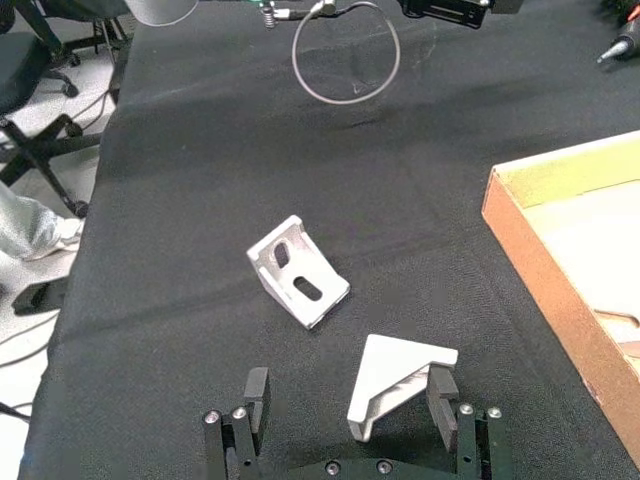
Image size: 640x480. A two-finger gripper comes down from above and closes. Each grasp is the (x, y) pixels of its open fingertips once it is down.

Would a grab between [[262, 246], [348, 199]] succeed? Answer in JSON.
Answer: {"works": false, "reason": "slips"}

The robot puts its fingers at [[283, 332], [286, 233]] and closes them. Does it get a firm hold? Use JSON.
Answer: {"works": true}

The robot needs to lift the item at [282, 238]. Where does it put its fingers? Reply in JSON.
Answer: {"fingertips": [[266, 316], [338, 250]]}

